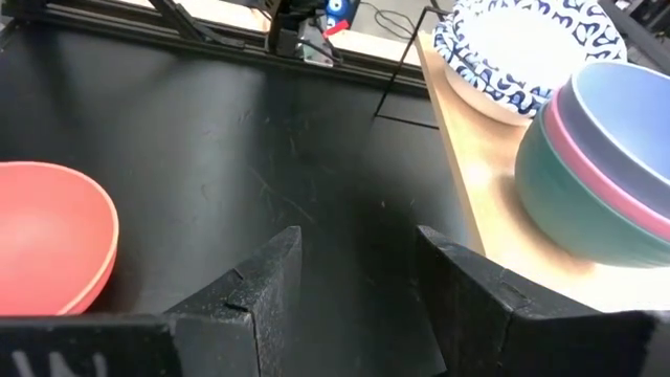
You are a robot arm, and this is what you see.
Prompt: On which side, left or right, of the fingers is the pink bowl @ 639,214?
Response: Right.

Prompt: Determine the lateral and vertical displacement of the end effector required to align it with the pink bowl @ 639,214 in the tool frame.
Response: 0.154 meters to the right, then 0.022 meters down.

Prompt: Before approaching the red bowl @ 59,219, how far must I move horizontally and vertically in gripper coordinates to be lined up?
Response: 0.280 meters to the left, then 0.091 meters down.

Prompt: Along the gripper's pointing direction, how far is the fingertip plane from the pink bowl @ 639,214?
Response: Approx. 0.069 meters.

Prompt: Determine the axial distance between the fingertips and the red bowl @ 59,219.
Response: Approx. 0.201 meters.

